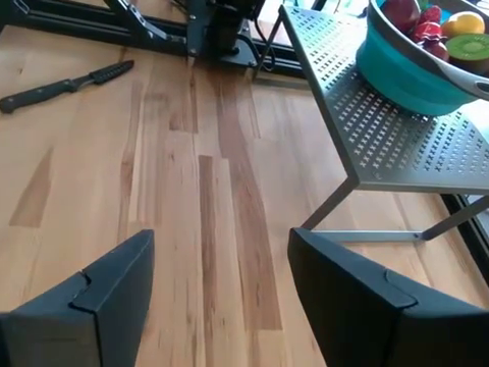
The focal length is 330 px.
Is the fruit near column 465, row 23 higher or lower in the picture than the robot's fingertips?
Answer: higher
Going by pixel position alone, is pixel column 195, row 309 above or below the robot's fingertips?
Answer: below
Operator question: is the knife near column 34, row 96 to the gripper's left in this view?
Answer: yep
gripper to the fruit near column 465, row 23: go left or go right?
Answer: right
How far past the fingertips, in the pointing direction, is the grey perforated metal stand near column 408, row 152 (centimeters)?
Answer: 25.4
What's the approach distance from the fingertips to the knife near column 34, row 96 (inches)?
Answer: 14.4
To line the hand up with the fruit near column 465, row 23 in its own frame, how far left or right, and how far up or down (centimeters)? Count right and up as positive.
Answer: 29.4, 9.5
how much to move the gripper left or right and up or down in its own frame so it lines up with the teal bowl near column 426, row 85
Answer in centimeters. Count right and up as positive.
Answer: 23.4, 3.2
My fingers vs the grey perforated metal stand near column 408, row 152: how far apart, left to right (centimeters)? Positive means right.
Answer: 22.1
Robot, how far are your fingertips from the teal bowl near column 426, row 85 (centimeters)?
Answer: 35.7
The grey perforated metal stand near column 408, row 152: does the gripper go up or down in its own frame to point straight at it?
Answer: down
